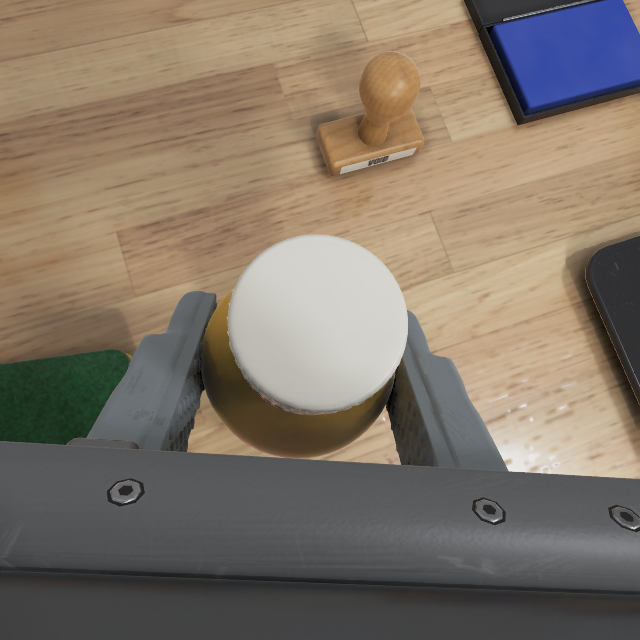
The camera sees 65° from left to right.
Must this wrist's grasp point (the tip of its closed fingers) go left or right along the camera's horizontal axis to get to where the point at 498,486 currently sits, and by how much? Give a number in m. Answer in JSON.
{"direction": "right", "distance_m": 0.034}

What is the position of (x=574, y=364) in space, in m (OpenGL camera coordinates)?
(0.156, -0.027, -0.308)

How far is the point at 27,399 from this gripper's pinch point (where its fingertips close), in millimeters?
159

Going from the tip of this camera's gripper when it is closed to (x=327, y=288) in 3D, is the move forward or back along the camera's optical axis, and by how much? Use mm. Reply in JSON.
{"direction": "back", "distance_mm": 76}

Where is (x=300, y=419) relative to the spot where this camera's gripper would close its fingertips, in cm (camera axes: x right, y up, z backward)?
(0.3, -2.0, 4.9)

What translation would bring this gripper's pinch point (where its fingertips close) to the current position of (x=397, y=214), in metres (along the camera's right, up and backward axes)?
(0.056, 0.069, -0.152)

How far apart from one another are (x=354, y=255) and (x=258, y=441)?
60 millimetres

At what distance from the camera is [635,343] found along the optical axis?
0.968 ft

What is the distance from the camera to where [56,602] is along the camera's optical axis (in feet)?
0.172

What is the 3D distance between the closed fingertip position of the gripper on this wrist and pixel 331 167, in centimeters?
16.8

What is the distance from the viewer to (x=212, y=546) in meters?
0.061

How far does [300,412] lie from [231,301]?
0.023 metres

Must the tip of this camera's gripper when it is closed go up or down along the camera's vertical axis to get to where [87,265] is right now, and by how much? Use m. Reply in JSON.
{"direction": "up", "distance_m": 0.034}

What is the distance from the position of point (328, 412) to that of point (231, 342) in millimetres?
21

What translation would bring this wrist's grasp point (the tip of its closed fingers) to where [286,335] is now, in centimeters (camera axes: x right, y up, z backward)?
(0.1, 0.0, 7.8)

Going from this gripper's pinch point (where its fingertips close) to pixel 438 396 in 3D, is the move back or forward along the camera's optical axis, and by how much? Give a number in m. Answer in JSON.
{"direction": "back", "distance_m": 0.046}

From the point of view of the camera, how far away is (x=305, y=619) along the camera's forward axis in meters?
0.054

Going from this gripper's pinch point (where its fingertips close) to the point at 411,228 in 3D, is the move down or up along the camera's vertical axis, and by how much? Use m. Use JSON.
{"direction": "up", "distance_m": 0.060}

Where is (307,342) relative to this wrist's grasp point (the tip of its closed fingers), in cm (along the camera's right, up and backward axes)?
(0.5, -0.2, 7.8)

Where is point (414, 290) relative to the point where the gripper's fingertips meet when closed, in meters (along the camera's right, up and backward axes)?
(0.065, 0.020, -0.143)
